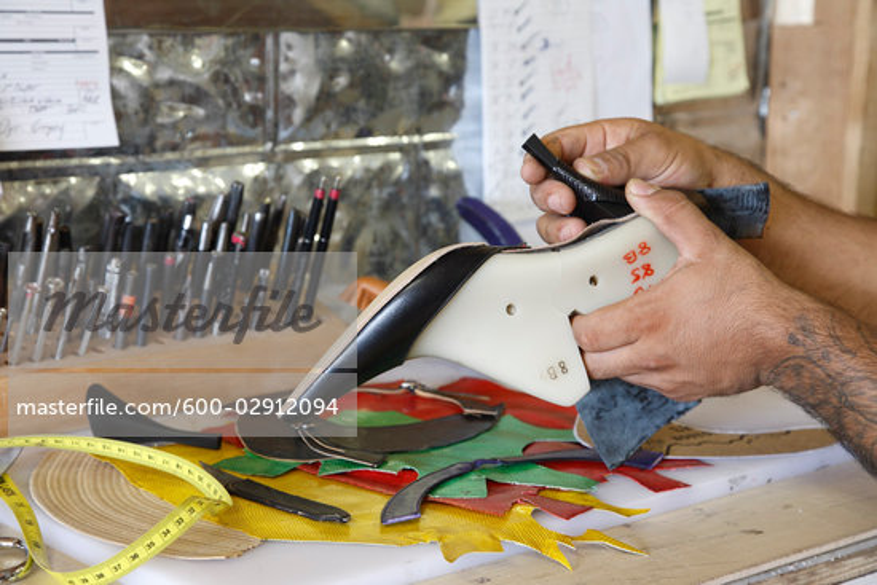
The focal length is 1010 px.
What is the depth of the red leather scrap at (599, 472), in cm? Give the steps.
Endpoints: (533, 442), (705, 466)
True span: about 14.1 cm
Apparent span = sqrt((705 - 533)^2 + (466 - 442)^2) = 174 px
Distance from the camera = focal length * true span / apparent span = 1010 * 14.1 / 174 = 81.8 cm
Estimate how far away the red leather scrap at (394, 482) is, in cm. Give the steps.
Endpoints: (299, 469), (585, 512)
True span: about 21.6 cm
Apparent span = sqrt((585 - 299)^2 + (512 - 469)^2) = 289 px
Distance from the camera = focal length * true span / apparent span = 1010 * 21.6 / 289 = 75.5 cm
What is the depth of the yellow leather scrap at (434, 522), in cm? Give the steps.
Endpoints: (122, 475), (630, 546)
True span: about 35.8 cm
Apparent span = sqrt((630 - 122)^2 + (546 - 475)^2) = 513 px
Distance from the camera = focal length * true span / apparent span = 1010 * 35.8 / 513 = 70.5 cm
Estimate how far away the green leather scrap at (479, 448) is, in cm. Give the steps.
Endpoints: (318, 474), (587, 477)
True span: about 21.2 cm
Apparent span = sqrt((587 - 318)^2 + (477 - 474)^2) = 269 px
Distance from the camera = focal length * true span / apparent span = 1010 * 21.2 / 269 = 79.6 cm
